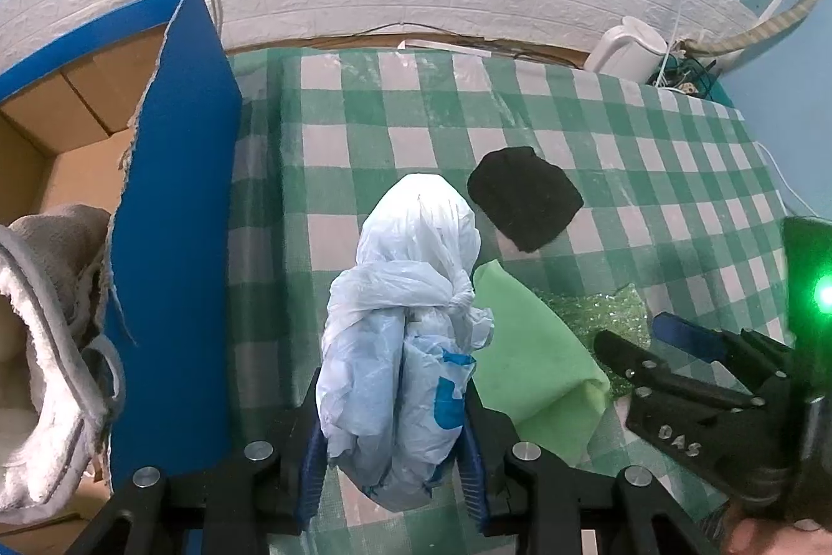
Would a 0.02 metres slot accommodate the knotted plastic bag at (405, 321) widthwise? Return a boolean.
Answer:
False
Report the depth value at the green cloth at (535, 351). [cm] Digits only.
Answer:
19.0
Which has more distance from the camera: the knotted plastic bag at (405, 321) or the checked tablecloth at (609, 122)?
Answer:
checked tablecloth
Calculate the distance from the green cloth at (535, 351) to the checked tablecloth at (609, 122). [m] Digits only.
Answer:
0.241
